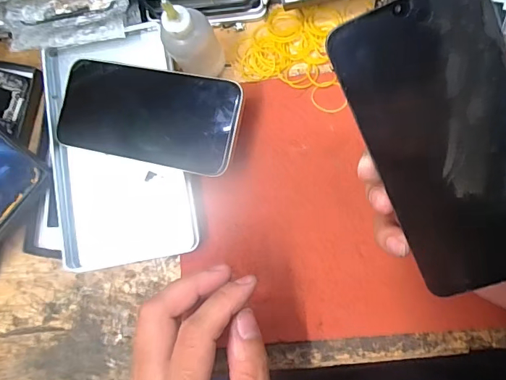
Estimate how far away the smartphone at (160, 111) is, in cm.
31.9
